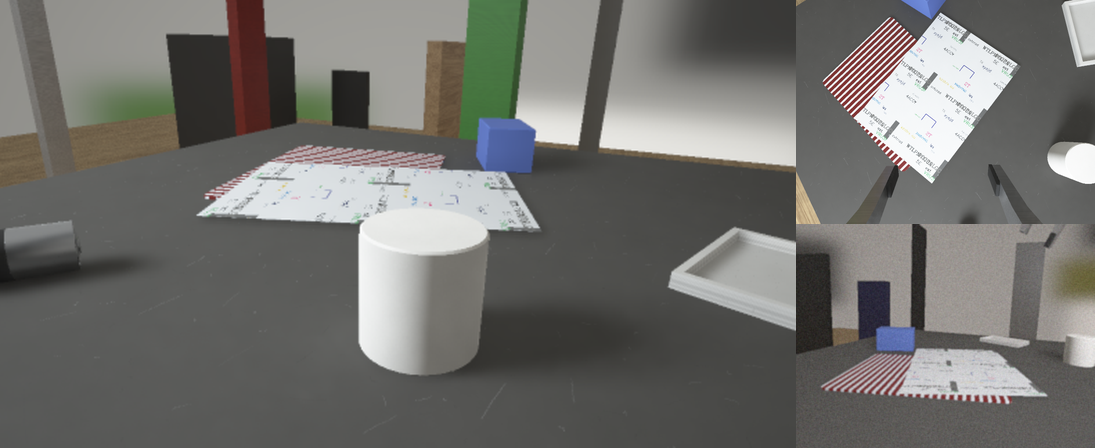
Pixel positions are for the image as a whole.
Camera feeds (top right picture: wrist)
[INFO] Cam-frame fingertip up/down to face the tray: up
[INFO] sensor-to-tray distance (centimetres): 38.5
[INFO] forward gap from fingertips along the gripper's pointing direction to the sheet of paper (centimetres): 25.6
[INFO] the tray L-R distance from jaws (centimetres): right: 28.5
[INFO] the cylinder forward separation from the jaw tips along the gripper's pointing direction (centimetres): 13.0
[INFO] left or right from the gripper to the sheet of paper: left
